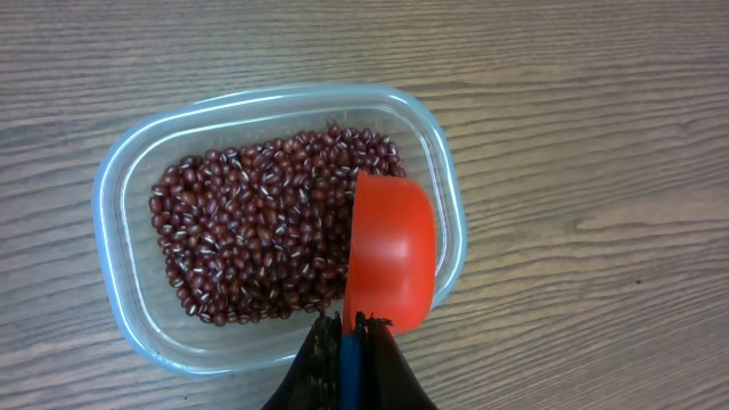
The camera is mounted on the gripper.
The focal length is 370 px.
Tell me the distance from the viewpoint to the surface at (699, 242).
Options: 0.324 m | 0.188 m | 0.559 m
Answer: 0.324 m
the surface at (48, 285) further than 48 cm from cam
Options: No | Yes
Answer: No
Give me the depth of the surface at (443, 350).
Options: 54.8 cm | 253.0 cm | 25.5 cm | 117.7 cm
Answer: 25.5 cm
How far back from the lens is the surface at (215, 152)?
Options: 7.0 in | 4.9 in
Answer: 7.0 in
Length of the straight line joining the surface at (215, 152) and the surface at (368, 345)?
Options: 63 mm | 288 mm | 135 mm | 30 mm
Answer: 135 mm
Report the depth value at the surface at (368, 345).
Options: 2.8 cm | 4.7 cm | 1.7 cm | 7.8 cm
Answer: 7.8 cm
